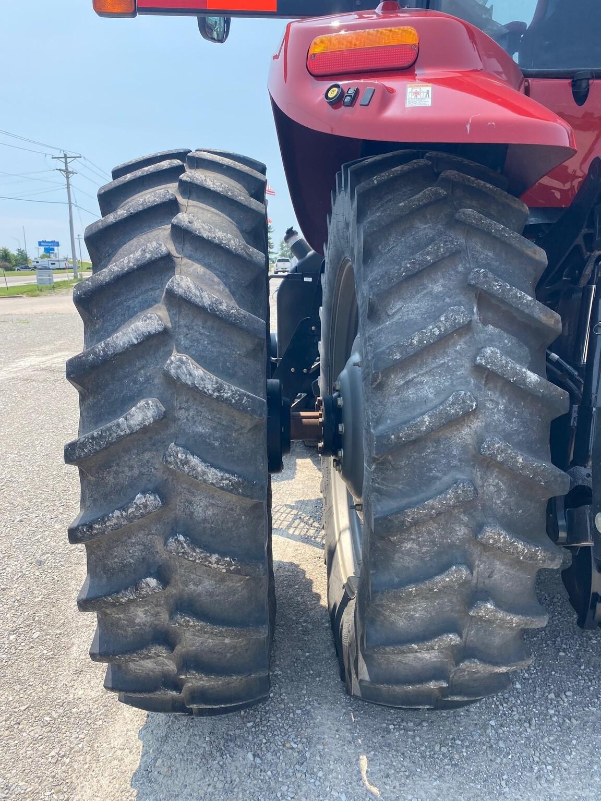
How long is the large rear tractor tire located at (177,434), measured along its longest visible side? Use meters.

1.548

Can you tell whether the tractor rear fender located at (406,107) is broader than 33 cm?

Yes.

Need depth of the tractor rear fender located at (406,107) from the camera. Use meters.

2.043

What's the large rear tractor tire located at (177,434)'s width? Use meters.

0.559

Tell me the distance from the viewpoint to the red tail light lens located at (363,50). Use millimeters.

2199

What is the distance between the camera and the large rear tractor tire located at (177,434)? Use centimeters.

206.4

